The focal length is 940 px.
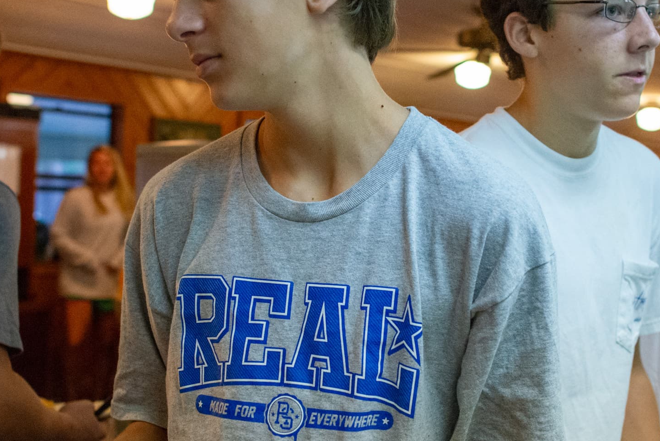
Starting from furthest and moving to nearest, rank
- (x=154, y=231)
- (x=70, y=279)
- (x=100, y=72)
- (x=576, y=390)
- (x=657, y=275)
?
(x=100, y=72)
(x=70, y=279)
(x=657, y=275)
(x=576, y=390)
(x=154, y=231)

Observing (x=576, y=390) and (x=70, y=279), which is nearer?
(x=576, y=390)

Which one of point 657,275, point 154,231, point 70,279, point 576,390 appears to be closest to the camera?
point 154,231

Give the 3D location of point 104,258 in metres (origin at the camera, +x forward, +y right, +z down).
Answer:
(7.93, -1.89, 0.32)

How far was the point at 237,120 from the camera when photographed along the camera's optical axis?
406 inches

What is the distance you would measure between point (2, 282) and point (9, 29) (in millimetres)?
6855

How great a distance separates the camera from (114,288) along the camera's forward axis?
8200mm

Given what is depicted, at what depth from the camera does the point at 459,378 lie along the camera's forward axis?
1066mm

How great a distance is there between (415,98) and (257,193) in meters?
10.3

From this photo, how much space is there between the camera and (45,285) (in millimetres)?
8767

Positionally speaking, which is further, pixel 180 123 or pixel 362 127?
pixel 180 123

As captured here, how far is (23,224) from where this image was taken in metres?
8.14

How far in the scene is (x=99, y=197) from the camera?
798 cm

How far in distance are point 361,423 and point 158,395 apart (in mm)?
341

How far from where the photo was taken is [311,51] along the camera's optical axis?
1112 mm

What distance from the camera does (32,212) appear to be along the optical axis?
8.23m

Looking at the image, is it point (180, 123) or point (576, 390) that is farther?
point (180, 123)

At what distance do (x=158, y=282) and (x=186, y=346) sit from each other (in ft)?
0.38

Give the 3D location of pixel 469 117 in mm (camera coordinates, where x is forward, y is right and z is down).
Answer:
(13367, 1984, -1454)

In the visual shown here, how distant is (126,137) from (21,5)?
8.67 feet

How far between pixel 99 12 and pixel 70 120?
2052mm

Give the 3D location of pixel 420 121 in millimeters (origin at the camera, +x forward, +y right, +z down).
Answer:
(1142, 110, -120)

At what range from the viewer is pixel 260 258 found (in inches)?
43.7
